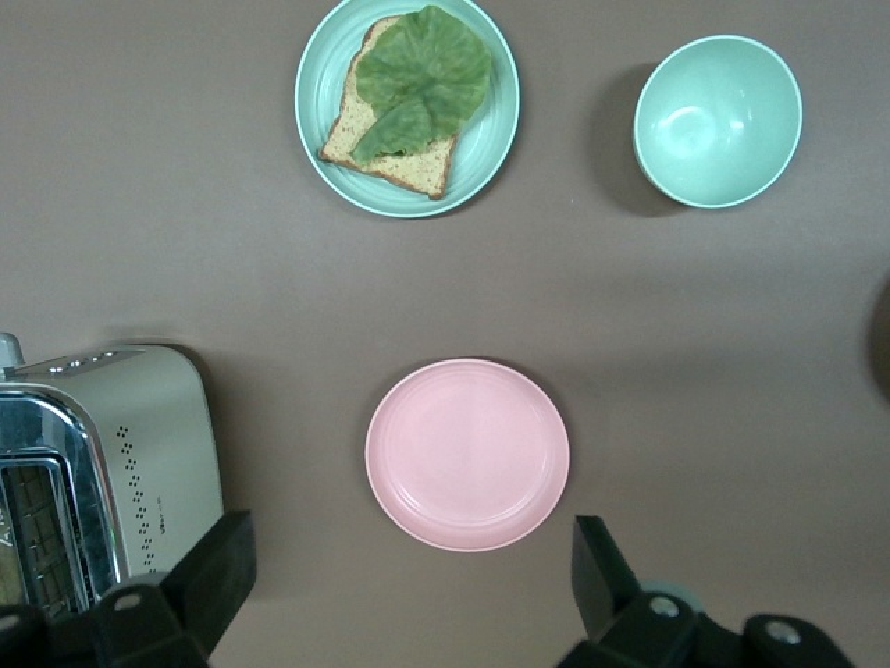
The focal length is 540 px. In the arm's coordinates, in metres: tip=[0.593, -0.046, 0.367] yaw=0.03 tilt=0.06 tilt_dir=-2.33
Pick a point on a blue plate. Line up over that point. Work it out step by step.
Blue plate: at (487, 138)
Going straight down, the gripper lands at: (455, 354)
Error right in the picture ≈ 0.034 m
Error up in the picture ≈ 0.200 m
Picture right, in the arm's axes = (cos(yaw), sin(yaw)) = (cos(0.03), sin(0.03)) = (1.000, 0.030)
Picture up, in the arm's axes = (-sin(yaw), cos(yaw)) = (-0.030, 1.000)
Move = error right * picture right + error up * picture up = 0.034 * (1.000, 0.030) + 0.200 * (-0.030, 1.000) = (0.028, 0.201) m
New position = tip + move = (0.593, -0.046) + (0.028, 0.201) = (0.621, 0.155) m
Distance to move = sqrt(0.028^2 + 0.201^2) = 0.203 m
Lined up before the move (within 0.02 m)? 0.203 >= 0.02, so no
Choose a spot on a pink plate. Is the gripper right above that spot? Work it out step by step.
Pink plate: at (467, 441)
Going straight down, the gripper lands at: (455, 354)
Error right in the picture ≈ 0.011 m
Error up in the picture ≈ -0.089 m
Picture right, in the arm's axes = (cos(yaw), sin(yaw)) = (cos(0.03), sin(0.03)) = (1.000, 0.030)
Picture up, in the arm's axes = (-sin(yaw), cos(yaw)) = (-0.030, 1.000)
Move = error right * picture right + error up * picture up = 0.011 * (1.000, 0.030) + (-0.089) * (-0.030, 1.000) = (0.014, -0.089) m
New position = tip + move = (0.593, -0.046) + (0.014, -0.089) = (0.607, -0.135) m
Distance to move = sqrt(0.014^2 + (-0.089)^2) = 0.090 m
Lined up (within 0.02 m)? 0.090 >= 0.02, so no
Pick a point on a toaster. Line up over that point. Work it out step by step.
Toaster: at (109, 472)
Going straight down, the gripper lands at: (455, 354)
Error right in the picture ≈ -0.246 m
Error up in the picture ≈ -0.058 m
Picture right, in the arm's axes = (cos(yaw), sin(yaw)) = (cos(0.03), sin(0.03)) = (1.000, 0.030)
Picture up, in the arm's axes = (-sin(yaw), cos(yaw)) = (-0.030, 1.000)
Move = error right * picture right + error up * picture up = -0.246 * (1.000, 0.030) + (-0.058) * (-0.030, 1.000) = (-0.244, -0.065) m
New position = tip + move = (0.593, -0.046) + (-0.244, -0.065) = (0.349, -0.111) m
Distance to move = sqrt((-0.244)^2 + (-0.065)^2) = 0.253 m
Lined up before the move (within 0.02 m)? 0.253 >= 0.02, so no
